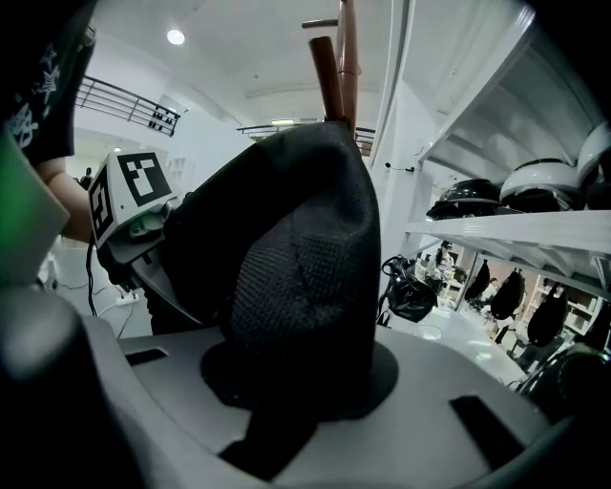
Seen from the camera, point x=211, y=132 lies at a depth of 234.1 centimeters.
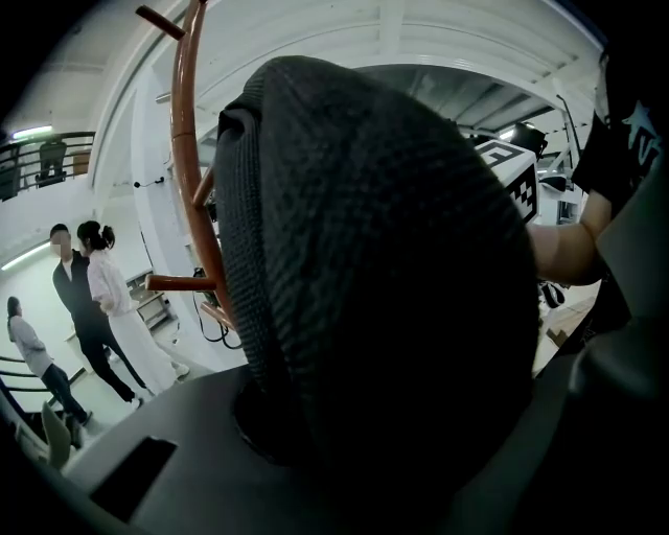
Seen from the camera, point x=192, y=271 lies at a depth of 67.2 centimeters.
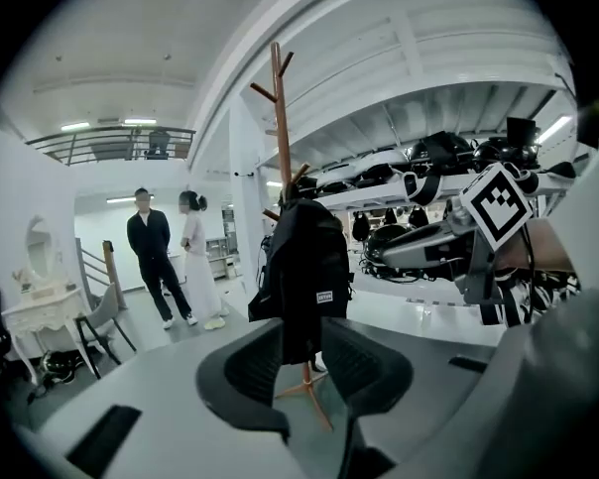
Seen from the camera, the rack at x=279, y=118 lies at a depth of 38.5 centimeters.
